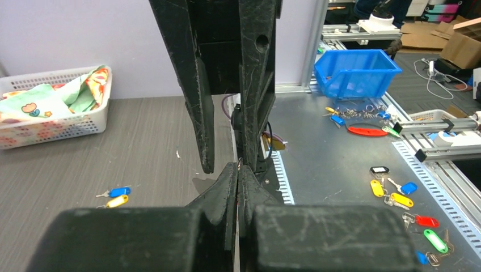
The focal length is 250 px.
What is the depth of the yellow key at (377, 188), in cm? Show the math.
Physical size: about 4.4 cm
Edges: (374, 180), (380, 197)
Size in pixels = sqrt((380 - 374)^2 + (197 - 180)^2) = 18 px
Distance = focal length * physical size / size in pixels = 250 * 4.4 / 18 = 61.1 cm
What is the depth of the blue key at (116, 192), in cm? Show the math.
Physical size: about 4.8 cm
Edges: (109, 194), (129, 189)
Size in pixels = sqrt((129 - 109)^2 + (194 - 189)^2) = 21 px
Distance = focal length * physical size / size in pixels = 250 * 4.8 / 21 = 57.1 cm
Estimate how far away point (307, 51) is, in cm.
84.8
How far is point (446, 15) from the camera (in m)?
3.967
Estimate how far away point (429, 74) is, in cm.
274.2
